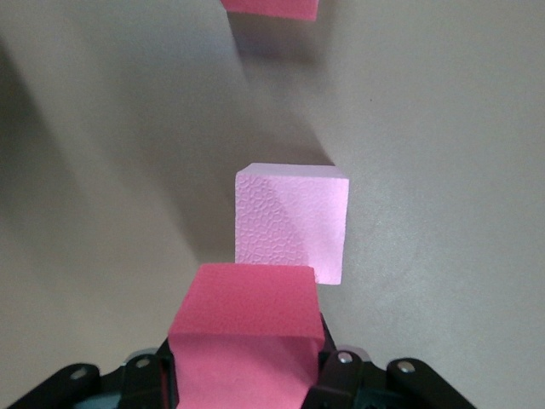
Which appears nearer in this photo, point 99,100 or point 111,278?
point 99,100

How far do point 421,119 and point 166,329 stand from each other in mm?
249

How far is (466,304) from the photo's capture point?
242 millimetres

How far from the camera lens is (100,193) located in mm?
249

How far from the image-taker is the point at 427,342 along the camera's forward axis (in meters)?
0.25

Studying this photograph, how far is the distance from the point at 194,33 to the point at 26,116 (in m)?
0.14

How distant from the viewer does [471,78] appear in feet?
0.69

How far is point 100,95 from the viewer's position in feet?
0.77

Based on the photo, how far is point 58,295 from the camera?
10.62 inches

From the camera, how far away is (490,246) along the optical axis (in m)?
0.23

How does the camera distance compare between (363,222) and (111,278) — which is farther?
(111,278)

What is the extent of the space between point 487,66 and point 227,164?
0.18 m

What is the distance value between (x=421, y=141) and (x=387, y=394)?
0.559 ft

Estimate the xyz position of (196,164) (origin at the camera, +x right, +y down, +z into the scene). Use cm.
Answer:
(-5.7, -3.0, 23.8)

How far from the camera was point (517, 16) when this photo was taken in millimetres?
202

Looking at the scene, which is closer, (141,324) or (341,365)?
(341,365)

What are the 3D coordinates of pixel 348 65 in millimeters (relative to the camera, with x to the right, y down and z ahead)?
(49, -93, 216)
